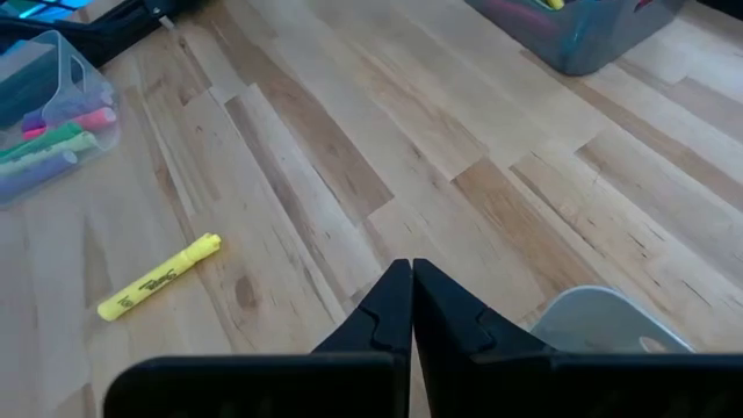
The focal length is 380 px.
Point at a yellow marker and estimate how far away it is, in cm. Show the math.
Location: (200, 250)
Endpoints: (101, 315), (218, 238)
Size in pixels = √((218 − 101)² + (315 − 238)²) = 140 px
Real size ≈ 12.4 cm
Distance = focal length × real size ÷ size in pixels = 380 × 12.4 ÷ 140 = 33.7 cm
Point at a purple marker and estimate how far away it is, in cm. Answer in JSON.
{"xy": [27, 179], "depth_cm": 44.5}
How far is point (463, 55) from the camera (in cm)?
37.2
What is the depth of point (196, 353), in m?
0.311
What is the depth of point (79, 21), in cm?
60.3
